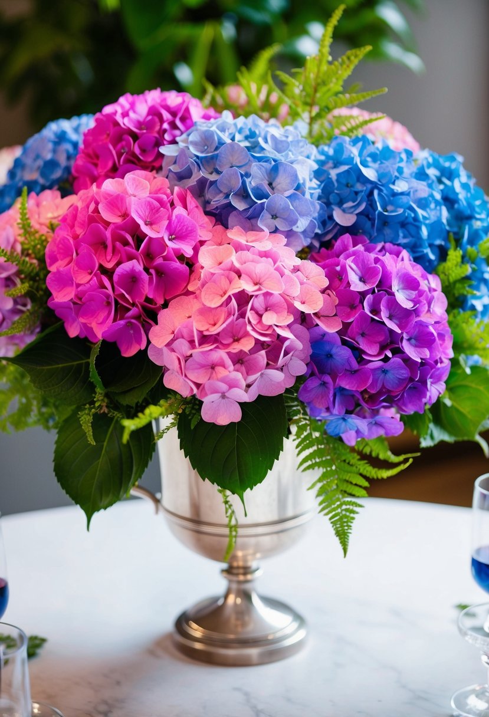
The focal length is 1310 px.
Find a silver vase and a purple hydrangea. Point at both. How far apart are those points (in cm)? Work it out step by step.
Silver vase: pixel (256, 540), depth ≈ 132.5 cm
Purple hydrangea: pixel (377, 341), depth ≈ 113.3 cm
Gap across the image ≈ 22.4 cm
Depth gap = 132.5 − 113.3 = 19.2 cm
Distance = √(gap across the image² + depth gap²) = √(22.4² + 19.2²) = 29.5 cm
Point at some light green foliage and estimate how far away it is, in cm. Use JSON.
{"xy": [338, 470], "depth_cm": 117.6}
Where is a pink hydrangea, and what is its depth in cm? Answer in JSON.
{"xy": [242, 322], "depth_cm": 108.9}
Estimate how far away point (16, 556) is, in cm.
159.8
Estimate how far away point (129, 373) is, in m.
1.186
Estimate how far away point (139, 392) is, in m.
1.166
